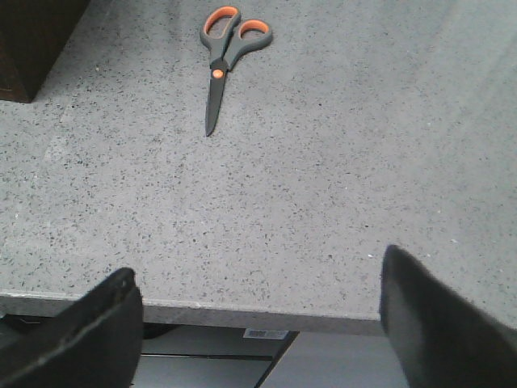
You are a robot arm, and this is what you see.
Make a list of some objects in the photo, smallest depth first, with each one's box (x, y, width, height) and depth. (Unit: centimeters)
dark brown box: [0, 0, 89, 102], 33.8 cm
gray orange scissors: [200, 6, 72, 131], 43.7 cm

